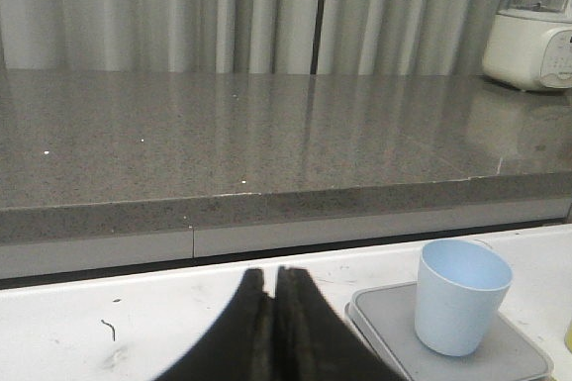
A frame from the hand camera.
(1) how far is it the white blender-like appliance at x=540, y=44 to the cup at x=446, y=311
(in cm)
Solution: I get 96.5 centimetres.
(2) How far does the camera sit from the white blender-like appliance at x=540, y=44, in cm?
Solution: About 112.6 centimetres.
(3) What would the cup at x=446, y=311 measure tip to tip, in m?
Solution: I'd guess 0.103 metres.
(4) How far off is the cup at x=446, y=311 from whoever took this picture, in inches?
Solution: Maybe 15.9 inches.
